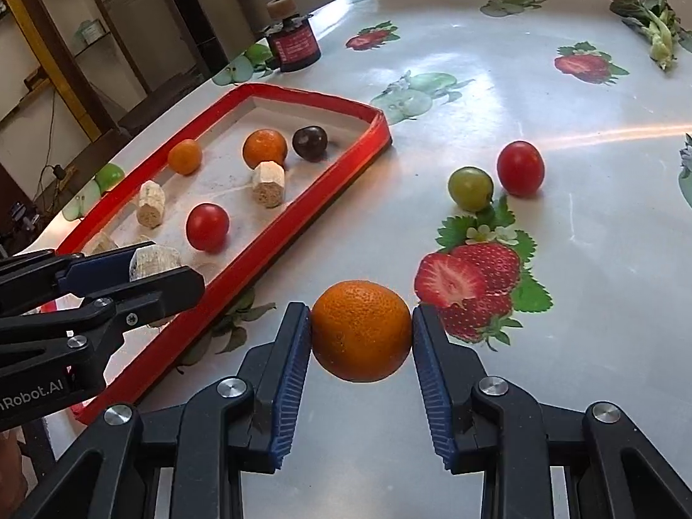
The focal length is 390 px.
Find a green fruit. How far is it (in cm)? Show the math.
Pixel: (472, 188)
Endpoints: (457, 169), (486, 206)
Apparent size = √((486 − 457)² + (206 − 169)²) = 47 px
Physical size ≈ 2.7 cm
Distance = focal length × physical size ÷ apparent size = 390 × 2.7 ÷ 47 = 22.4 cm
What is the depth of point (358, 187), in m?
0.274
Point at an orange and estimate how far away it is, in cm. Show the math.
Pixel: (360, 321)
Endpoints: (361, 280), (361, 381)
Apparent size = 381 − 280 = 101 px
Physical size ≈ 3.2 cm
Distance = focal length × physical size ÷ apparent size = 390 × 3.2 ÷ 101 = 12.4 cm
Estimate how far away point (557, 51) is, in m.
0.333
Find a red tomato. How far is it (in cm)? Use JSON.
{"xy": [521, 165], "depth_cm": 21.0}
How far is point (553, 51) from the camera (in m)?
0.334
